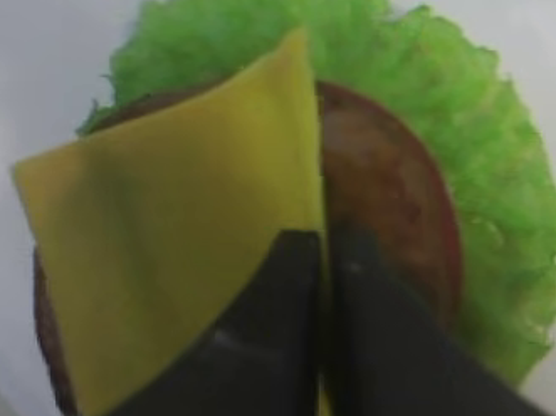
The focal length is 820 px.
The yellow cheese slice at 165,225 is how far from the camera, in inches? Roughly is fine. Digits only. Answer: 6
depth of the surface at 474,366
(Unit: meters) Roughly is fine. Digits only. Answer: 0.08
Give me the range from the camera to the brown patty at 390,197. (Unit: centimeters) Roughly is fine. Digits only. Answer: 16
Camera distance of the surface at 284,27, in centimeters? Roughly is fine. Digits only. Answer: 18
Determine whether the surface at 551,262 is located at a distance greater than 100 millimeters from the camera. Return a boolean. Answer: true
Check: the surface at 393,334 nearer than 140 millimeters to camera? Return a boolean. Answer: true
